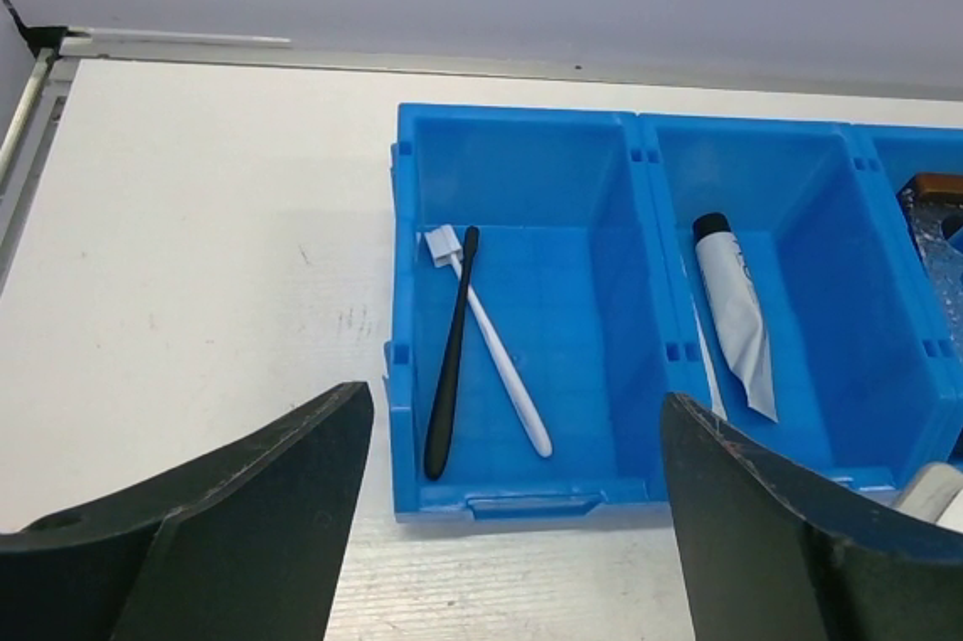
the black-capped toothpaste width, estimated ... 3.3cm.
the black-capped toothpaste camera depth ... 45.6cm.
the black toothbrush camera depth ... 42.8cm.
